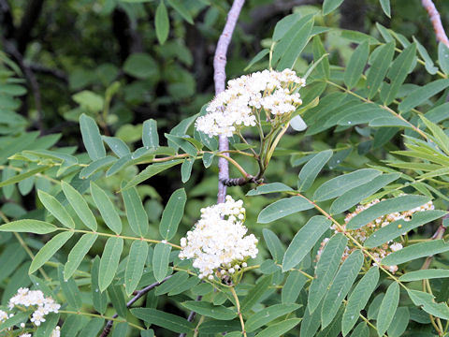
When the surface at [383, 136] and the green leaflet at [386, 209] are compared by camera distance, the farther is the surface at [383, 136].
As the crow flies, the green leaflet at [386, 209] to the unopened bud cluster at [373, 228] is 3.1 centimeters.
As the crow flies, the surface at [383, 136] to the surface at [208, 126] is 19.1 centimeters.
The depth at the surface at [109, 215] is 51.8 centimeters.
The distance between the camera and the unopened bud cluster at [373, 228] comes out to 49.2 centimeters.
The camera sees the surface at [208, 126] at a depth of 50.3 centimeters.
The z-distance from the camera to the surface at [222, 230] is 47.1 centimeters.
